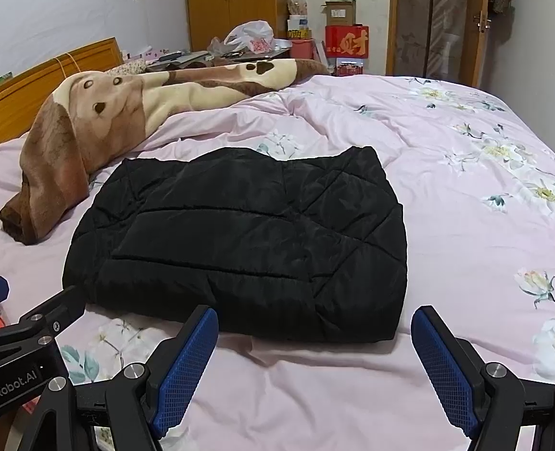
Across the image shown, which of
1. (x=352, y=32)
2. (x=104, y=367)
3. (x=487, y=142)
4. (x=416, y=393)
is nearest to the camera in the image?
(x=416, y=393)

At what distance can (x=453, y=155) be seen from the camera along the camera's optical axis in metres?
0.623

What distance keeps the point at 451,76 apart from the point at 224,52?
2387mm

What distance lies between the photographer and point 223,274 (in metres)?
0.303

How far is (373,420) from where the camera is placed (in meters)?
0.235

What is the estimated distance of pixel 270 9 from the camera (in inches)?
76.10

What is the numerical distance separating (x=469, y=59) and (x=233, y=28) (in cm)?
203.8

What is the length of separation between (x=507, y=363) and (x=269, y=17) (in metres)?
2.580

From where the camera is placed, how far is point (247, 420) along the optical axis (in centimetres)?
24.4

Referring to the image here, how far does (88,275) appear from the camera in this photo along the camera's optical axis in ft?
1.131

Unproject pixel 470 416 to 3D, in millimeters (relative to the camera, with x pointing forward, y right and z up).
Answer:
(59, 55, -57)

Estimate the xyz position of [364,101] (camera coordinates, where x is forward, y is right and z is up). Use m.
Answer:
(0.941, 0.297, 0.440)

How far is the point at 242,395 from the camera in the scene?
27.2 cm

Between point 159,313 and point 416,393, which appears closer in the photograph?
point 416,393

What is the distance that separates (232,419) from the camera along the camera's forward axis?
247mm

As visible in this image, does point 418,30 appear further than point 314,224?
Yes

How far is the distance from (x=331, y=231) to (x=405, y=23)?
3128mm

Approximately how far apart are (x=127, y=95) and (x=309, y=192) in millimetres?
679

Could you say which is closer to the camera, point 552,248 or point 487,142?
point 552,248

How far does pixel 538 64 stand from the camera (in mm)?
1140

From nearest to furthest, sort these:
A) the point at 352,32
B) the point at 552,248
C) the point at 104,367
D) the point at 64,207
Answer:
the point at 104,367 < the point at 552,248 < the point at 64,207 < the point at 352,32

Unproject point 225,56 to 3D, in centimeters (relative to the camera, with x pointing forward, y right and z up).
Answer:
(186.4, -40.9, 121.3)

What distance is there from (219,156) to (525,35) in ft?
7.776
